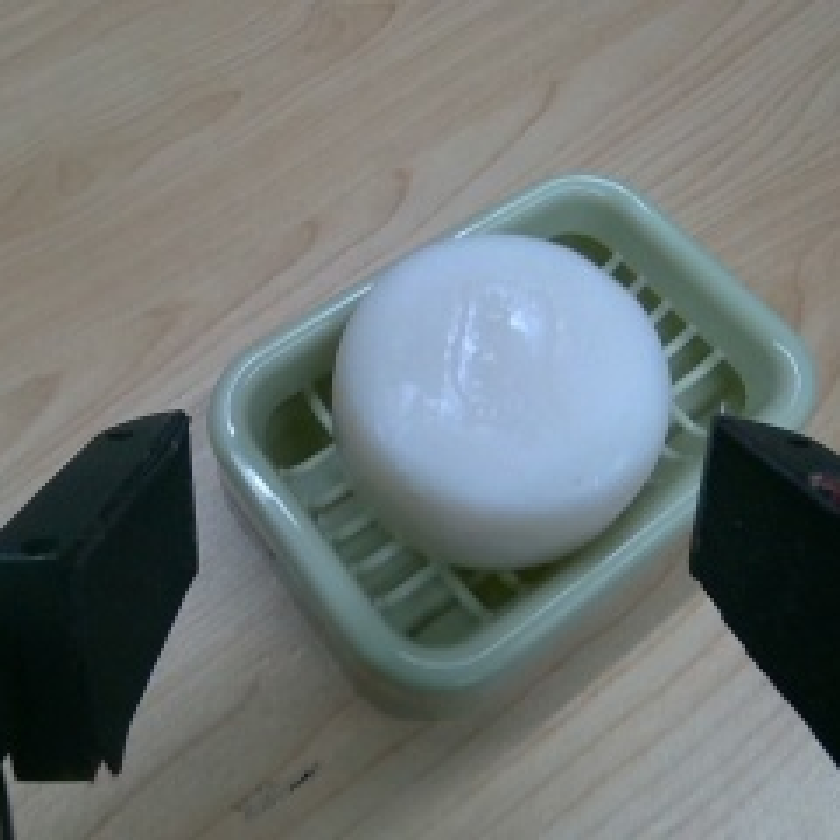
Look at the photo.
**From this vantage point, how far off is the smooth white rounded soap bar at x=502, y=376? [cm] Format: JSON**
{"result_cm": 14}

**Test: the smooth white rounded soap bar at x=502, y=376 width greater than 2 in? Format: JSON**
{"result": true}

